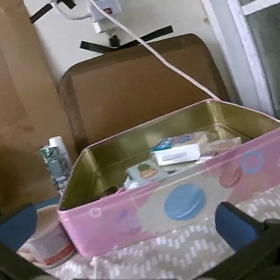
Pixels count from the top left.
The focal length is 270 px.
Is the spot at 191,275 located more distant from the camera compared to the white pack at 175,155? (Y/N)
N.
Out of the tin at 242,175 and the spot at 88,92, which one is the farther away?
spot at 88,92
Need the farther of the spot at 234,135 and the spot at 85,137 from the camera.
spot at 85,137
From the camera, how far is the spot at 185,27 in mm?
606
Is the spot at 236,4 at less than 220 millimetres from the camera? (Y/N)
N.
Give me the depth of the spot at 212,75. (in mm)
592
